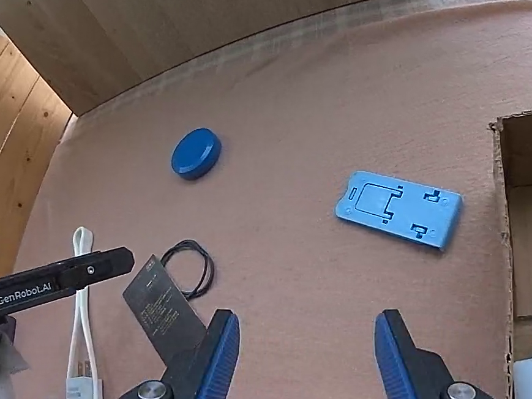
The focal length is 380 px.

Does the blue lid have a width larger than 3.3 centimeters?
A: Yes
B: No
A
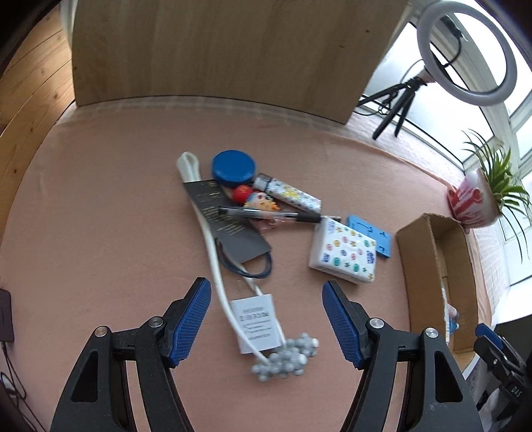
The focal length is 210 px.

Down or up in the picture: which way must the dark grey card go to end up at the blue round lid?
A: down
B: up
B
